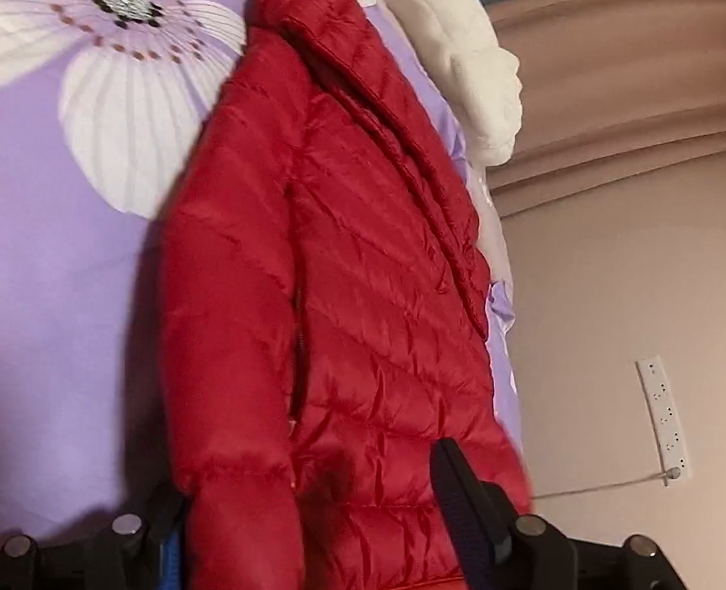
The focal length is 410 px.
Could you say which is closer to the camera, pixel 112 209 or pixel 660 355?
pixel 112 209

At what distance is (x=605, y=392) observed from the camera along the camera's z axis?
3.167 feet

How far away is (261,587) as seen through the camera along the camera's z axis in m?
0.063

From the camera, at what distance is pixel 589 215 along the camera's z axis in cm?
140.4

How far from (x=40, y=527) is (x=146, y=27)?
0.173 metres

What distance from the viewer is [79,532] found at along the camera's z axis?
0.207ft

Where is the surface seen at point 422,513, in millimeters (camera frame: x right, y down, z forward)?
(25, 88, 149)

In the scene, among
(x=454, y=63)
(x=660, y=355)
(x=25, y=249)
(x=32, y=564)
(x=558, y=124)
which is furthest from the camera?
(x=558, y=124)

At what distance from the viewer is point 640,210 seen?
4.221ft

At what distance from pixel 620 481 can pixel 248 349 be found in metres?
1.058

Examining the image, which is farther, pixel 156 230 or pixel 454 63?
pixel 454 63

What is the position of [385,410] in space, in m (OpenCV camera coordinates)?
(0.009, 0.046, 0.157)

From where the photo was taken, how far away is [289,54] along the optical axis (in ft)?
0.681

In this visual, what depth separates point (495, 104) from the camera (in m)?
0.692

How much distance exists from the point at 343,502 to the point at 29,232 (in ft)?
0.392

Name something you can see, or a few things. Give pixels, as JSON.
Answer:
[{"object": "red jacket", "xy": [335, 281]}]

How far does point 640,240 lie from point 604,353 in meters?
0.497

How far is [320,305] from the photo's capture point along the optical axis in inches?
5.82
